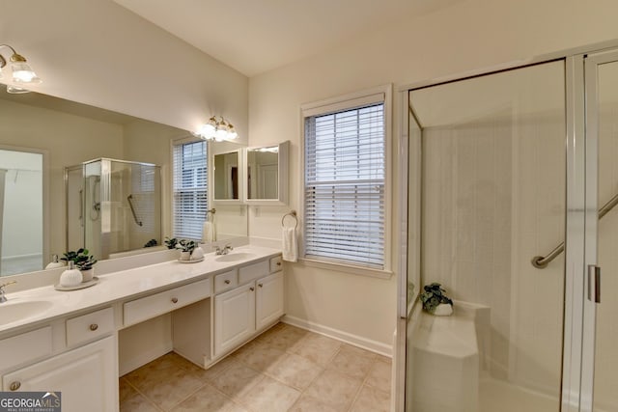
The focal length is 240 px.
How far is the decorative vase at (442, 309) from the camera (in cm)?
170.3
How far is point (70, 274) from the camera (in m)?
1.444
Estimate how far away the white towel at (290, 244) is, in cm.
248.0
